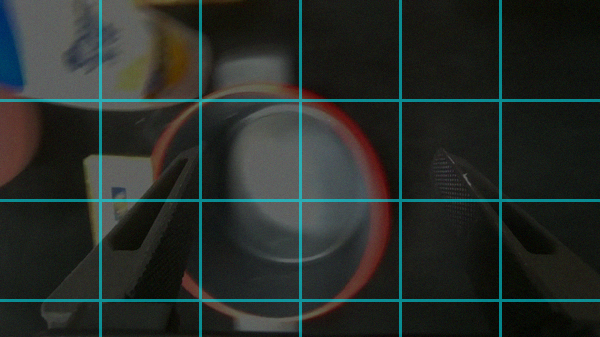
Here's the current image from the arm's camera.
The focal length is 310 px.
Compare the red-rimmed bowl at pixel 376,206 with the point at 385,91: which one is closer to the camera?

The red-rimmed bowl at pixel 376,206.

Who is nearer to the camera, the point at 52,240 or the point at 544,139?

The point at 544,139.

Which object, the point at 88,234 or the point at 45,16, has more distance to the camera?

The point at 88,234.

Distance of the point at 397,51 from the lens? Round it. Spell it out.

Eight inches.

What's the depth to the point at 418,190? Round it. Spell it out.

Nine inches.

